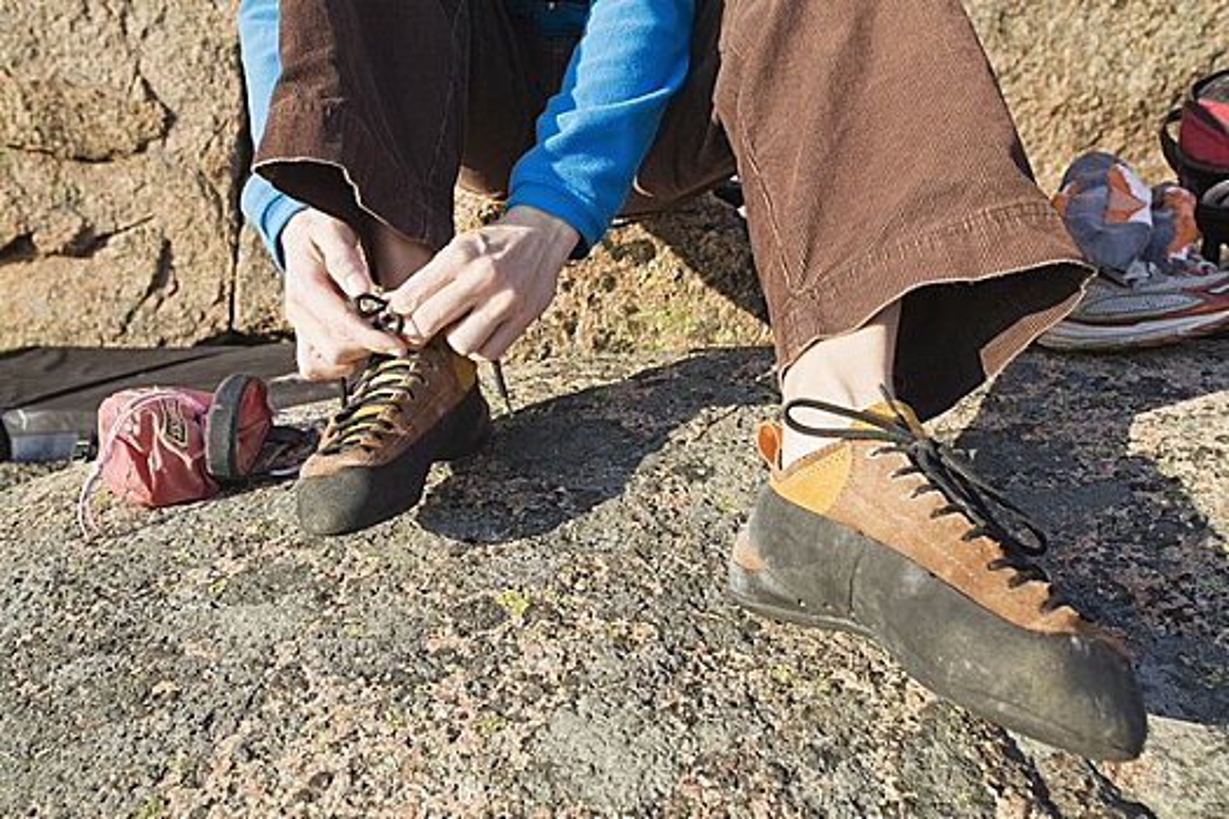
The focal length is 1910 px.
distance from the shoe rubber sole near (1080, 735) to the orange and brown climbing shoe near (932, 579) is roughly eleven centimetres
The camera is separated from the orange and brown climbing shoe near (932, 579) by one hundred one centimetres.
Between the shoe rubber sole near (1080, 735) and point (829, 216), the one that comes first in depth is the shoe rubber sole near (1080, 735).
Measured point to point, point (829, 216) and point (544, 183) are twenty-one centimetres apart.
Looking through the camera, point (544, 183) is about one hundred twenty-one centimetres away.
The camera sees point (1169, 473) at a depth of one hundred twenty-seven centimetres.
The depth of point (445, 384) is one hundred twenty-four centimetres.
